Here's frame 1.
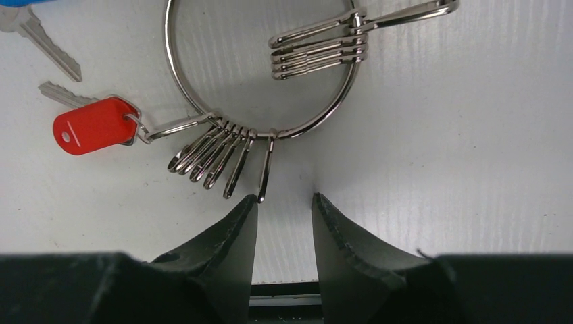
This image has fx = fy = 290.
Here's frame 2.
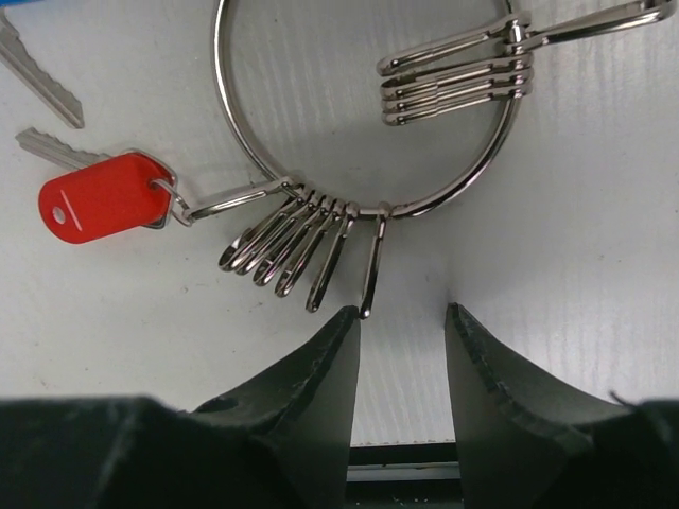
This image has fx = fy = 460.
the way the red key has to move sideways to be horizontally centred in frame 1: right.
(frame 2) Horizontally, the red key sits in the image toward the left.
